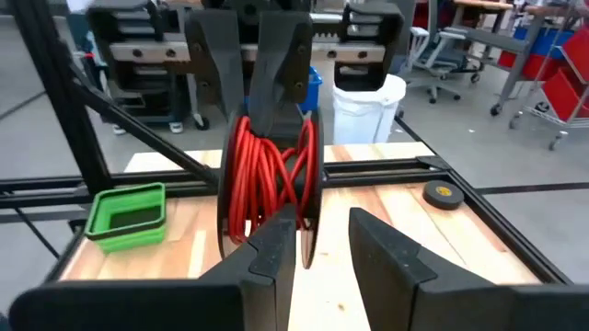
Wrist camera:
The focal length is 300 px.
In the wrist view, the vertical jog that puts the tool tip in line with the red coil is 0.1 centimetres up.
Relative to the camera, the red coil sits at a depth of 12.1 centimetres.
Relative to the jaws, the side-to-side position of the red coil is 2.6 centimetres left.
